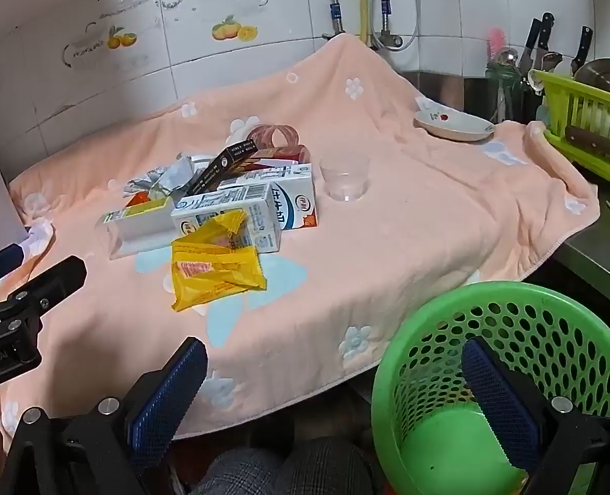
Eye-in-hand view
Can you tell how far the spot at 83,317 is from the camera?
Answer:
That's 289 millimeters.
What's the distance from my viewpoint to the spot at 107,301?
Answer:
The depth is 305 millimeters.
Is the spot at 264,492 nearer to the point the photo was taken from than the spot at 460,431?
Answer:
Yes
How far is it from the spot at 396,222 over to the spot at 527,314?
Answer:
Estimated: 190 millimeters.
